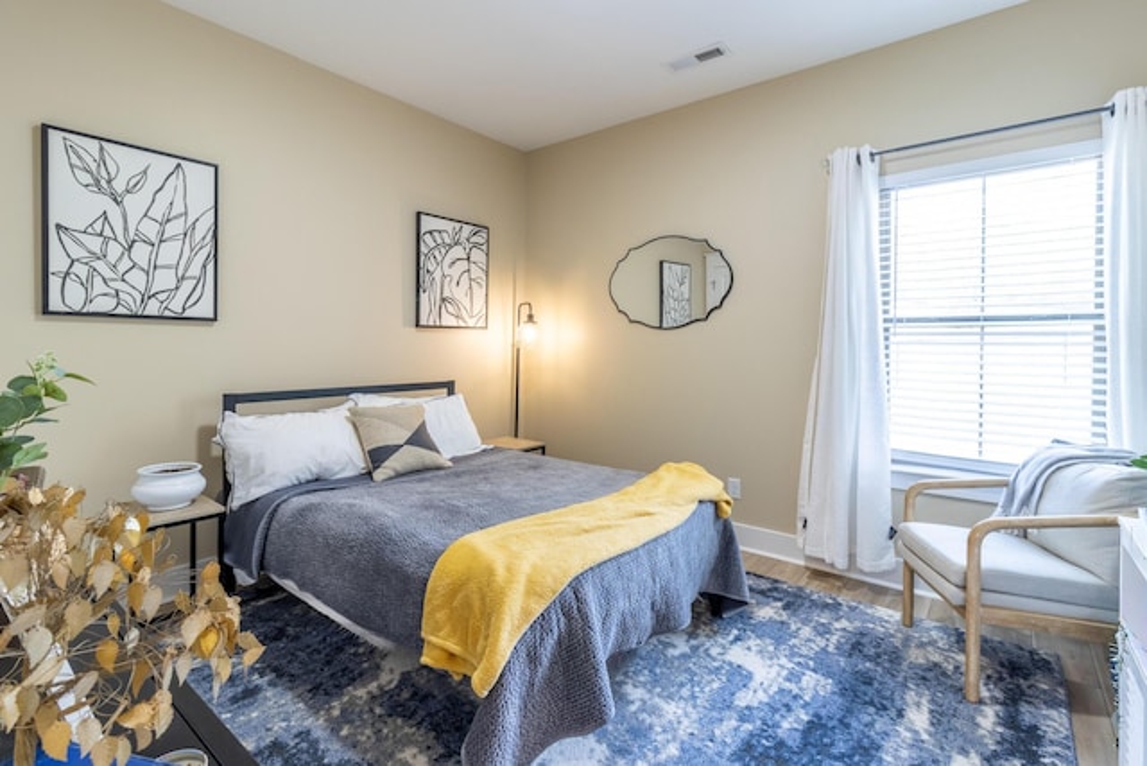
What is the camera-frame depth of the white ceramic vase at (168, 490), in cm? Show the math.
Edge pixels: (130, 492), (206, 481)
Real size parallel to the image plane ~ 32.2 cm
Size in pixels = sqrt((206 - 130)**2 + (492 - 481)**2) = 77 px
Focal length ~ 580 px
Depth = focal length * real size / size in pixels = 580 * 32.2 / 77 = 242.5 cm
